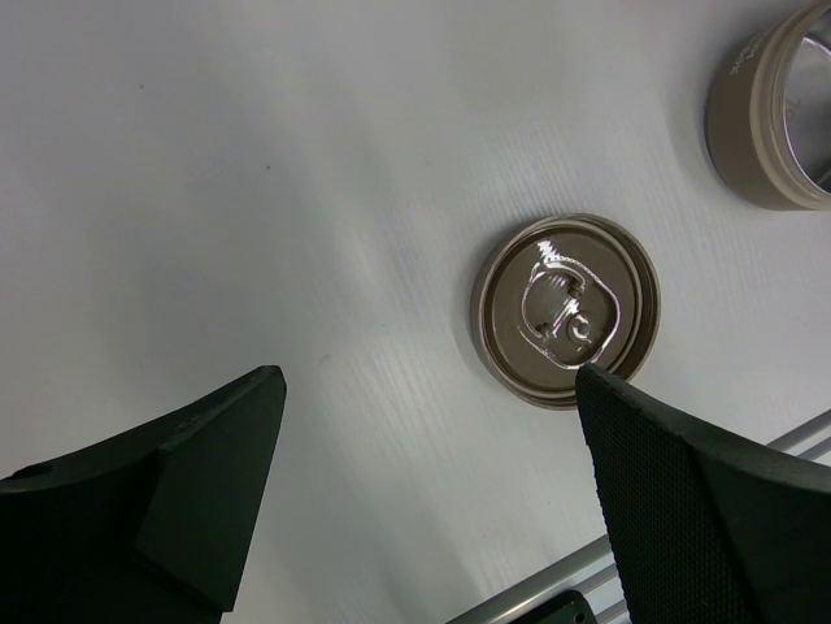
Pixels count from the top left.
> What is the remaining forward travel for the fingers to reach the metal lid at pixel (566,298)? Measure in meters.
About 0.122 m
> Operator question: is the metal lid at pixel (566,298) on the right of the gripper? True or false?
True
